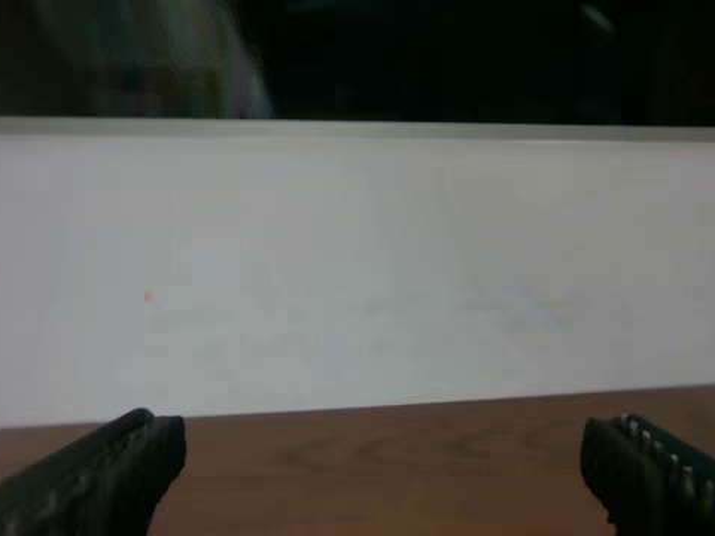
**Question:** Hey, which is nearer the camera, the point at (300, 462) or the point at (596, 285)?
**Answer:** point at (300, 462)

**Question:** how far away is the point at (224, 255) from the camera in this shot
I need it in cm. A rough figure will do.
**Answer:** 61

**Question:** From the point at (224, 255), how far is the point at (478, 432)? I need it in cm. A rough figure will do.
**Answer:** 38

